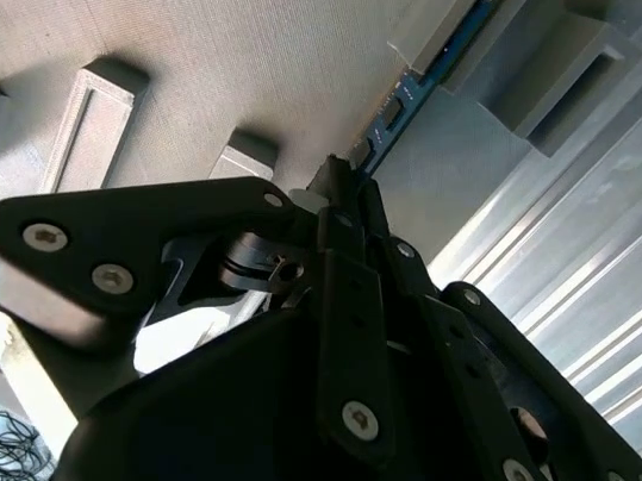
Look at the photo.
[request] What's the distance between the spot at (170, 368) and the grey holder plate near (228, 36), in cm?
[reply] about 10.7 cm
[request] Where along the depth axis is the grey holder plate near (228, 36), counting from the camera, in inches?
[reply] about 5.5 in
